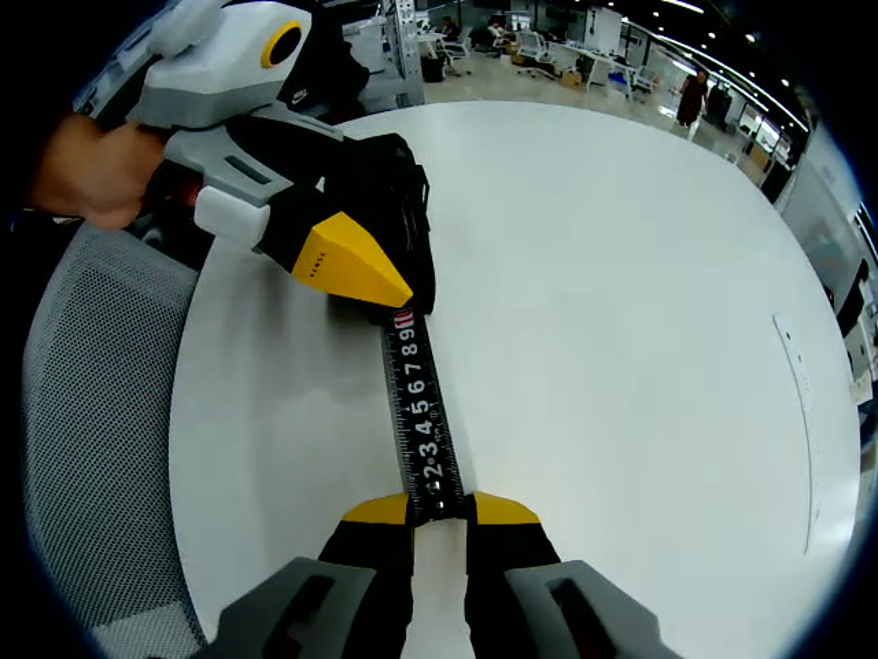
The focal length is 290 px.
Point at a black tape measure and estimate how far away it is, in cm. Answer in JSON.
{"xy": [428, 460], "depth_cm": 10.9}
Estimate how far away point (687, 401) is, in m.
0.131
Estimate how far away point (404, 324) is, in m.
0.135
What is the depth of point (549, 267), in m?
0.173
